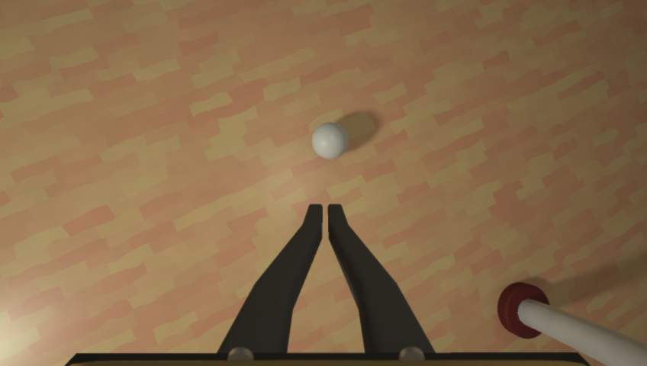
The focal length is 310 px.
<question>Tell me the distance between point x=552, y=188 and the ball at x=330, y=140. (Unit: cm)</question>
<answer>44.1 centimeters.</answer>
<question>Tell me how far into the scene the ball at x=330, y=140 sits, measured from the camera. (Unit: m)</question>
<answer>0.444 meters.</answer>
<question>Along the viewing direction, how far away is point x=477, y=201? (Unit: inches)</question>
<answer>21.3 inches.</answer>
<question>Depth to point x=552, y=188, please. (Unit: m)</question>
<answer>0.571 meters.</answer>
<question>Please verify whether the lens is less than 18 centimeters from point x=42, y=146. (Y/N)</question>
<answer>N.</answer>
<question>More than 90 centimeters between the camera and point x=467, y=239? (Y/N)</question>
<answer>N.</answer>
